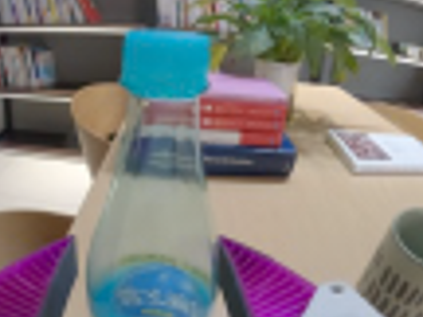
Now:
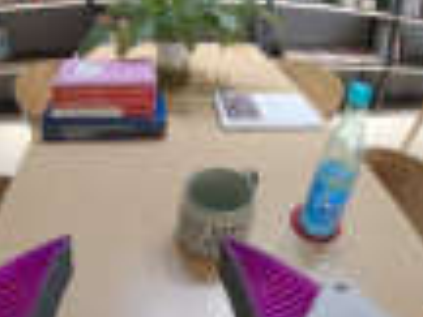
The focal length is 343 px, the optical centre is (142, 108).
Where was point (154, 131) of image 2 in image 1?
[279, 167]
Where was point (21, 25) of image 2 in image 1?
[70, 52]
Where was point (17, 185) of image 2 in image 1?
[84, 233]
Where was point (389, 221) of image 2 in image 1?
out of view
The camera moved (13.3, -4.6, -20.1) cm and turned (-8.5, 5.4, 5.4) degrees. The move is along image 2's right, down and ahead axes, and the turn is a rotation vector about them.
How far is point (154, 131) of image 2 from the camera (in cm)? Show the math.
Match in image 1: (279, 167)
Lens distortion: too large to triangulate
Estimated depth ≈ 69.2 cm
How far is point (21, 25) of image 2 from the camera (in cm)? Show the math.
Match in image 1: (70, 52)
Lens distortion: too large to triangulate
Estimated depth ≈ 232.0 cm
